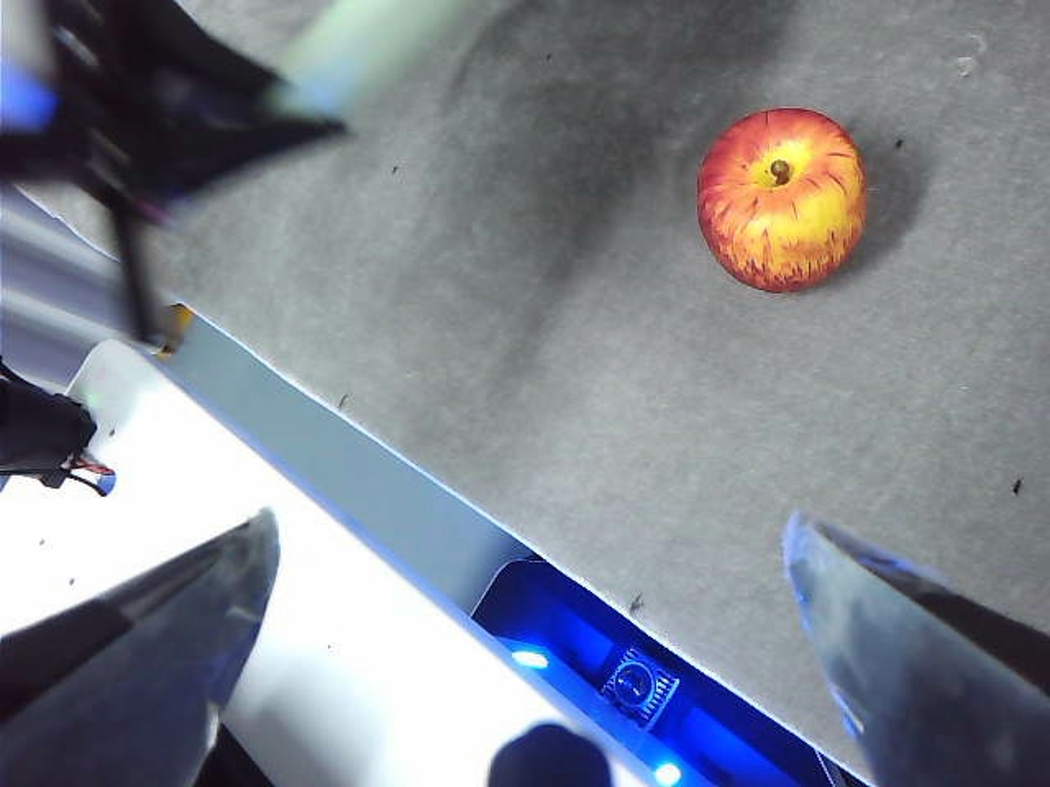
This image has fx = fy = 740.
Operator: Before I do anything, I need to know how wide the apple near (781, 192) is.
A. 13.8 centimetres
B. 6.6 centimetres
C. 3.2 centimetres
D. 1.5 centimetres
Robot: B.
